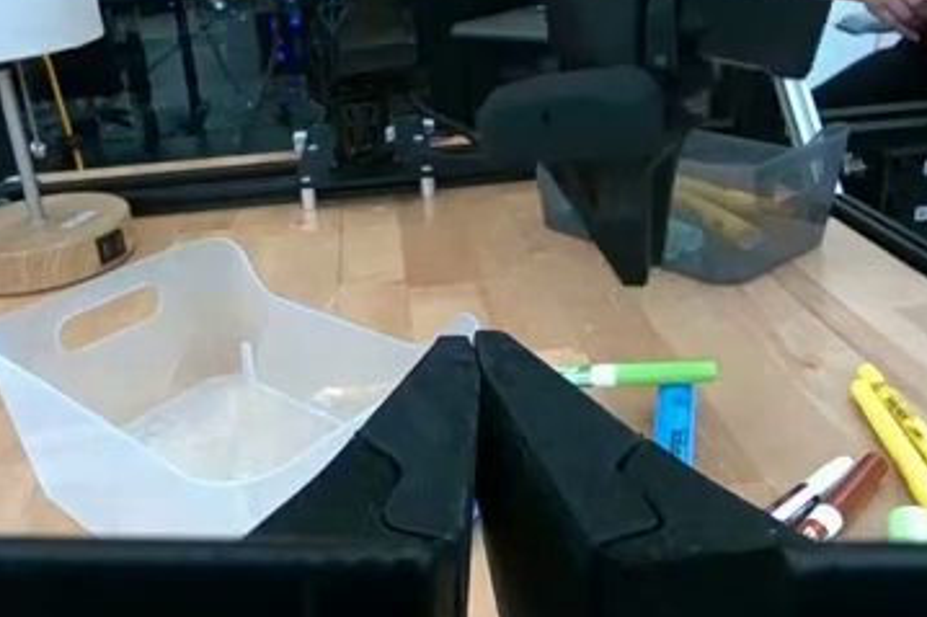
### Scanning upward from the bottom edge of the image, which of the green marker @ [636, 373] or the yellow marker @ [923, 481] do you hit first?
The yellow marker.

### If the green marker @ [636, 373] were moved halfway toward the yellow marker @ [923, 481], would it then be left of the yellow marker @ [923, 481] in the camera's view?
Yes.

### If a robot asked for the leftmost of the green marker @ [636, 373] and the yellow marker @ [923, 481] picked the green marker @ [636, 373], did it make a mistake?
No.

